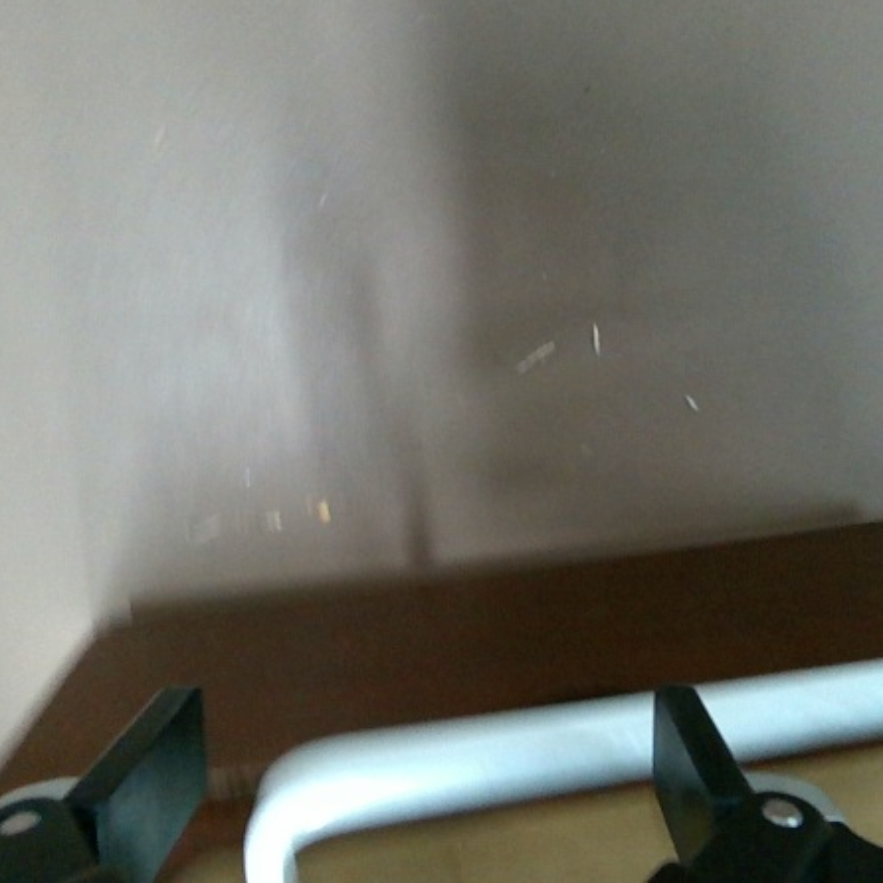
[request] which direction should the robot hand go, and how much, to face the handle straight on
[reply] 0.3 inches left; 0.4 inches down
